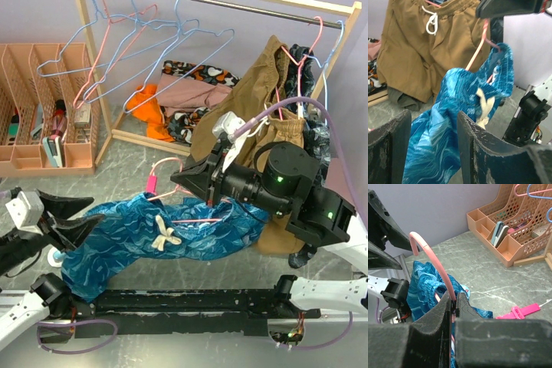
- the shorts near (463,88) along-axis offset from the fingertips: 5.8 centimetres
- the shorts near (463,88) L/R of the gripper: right
